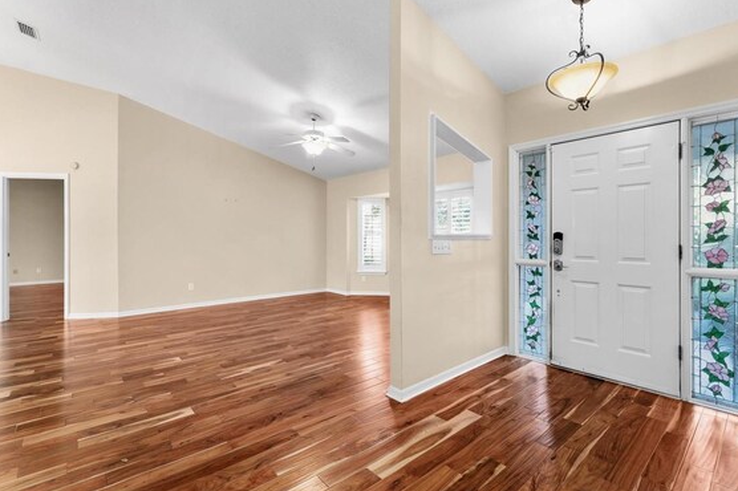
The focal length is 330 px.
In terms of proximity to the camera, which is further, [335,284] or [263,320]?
[335,284]

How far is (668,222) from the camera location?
2.55 meters

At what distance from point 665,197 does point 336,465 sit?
119 inches

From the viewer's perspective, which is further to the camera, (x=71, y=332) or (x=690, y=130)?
(x=71, y=332)

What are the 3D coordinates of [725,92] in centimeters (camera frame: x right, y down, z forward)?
(254, -110, 230)

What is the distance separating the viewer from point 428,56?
8.50ft

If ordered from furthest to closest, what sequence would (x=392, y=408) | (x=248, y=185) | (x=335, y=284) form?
(x=335, y=284) > (x=248, y=185) > (x=392, y=408)

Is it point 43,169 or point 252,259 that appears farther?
point 252,259

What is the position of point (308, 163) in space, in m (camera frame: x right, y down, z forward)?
(-1.30, -1.77, 7.13)

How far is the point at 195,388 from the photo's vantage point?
278 cm

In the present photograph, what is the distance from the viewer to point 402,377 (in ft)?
8.19

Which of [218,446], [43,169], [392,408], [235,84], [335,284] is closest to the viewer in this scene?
[218,446]

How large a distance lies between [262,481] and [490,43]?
350 centimetres

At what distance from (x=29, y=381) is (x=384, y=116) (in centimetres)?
459

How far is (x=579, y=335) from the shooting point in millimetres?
3040

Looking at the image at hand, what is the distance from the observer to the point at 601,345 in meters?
2.90

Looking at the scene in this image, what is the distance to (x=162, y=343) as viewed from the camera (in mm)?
4012

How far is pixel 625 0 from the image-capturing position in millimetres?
2207

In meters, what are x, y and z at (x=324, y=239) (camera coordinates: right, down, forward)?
(-1.09, -0.16, 8.17)

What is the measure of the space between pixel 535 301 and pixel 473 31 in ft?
8.57

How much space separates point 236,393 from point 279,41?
3253mm

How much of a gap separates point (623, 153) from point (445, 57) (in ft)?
5.58

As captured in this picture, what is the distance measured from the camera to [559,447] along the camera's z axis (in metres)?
1.93
